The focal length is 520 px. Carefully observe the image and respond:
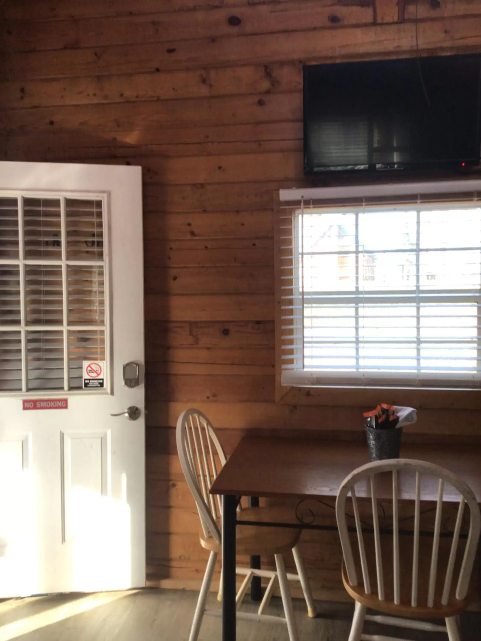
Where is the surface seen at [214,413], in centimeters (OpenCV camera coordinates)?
(-12, 44, 247)

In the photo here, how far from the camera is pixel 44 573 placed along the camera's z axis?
2.38m

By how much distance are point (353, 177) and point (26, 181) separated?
147 centimetres

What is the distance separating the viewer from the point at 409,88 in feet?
7.38

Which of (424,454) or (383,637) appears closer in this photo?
(383,637)

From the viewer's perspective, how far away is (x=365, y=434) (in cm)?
219

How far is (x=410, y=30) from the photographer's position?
2295 mm

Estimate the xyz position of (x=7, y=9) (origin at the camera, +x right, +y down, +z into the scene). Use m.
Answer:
(-1.14, -1.52, 2.53)

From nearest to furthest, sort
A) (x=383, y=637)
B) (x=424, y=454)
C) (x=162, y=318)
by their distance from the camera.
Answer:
(x=383, y=637) < (x=424, y=454) < (x=162, y=318)

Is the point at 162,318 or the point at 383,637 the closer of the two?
the point at 383,637

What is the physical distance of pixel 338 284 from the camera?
239 centimetres

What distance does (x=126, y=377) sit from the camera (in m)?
2.38

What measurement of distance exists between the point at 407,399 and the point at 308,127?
51.0 inches

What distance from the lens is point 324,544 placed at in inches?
94.3

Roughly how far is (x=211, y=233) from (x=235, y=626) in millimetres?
1632

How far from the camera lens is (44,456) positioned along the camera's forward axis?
2367 millimetres

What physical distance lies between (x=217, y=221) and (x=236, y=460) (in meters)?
1.10

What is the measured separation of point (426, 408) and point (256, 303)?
2.94 feet

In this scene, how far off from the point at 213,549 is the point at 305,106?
6.23ft

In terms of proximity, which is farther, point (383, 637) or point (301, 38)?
point (301, 38)

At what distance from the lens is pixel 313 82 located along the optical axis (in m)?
2.30

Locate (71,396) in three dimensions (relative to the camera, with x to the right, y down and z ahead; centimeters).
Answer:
(-77, 35, 237)

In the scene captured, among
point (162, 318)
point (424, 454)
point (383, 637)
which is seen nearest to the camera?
point (383, 637)
